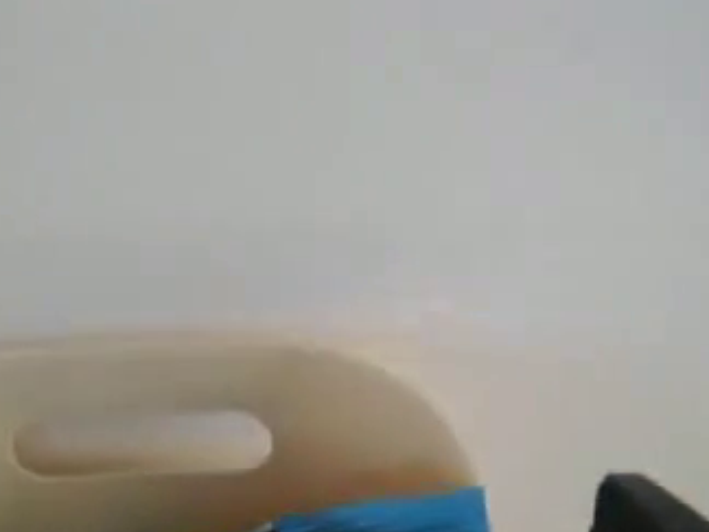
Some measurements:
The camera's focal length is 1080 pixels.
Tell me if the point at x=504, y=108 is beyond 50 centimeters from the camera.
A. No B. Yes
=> A.
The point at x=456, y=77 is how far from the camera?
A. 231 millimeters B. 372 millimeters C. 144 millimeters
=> A.
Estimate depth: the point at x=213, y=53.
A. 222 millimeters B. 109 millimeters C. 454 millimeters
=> A.
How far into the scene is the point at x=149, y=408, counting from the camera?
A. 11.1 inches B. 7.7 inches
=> A.
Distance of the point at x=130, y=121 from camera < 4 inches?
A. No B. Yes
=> A.
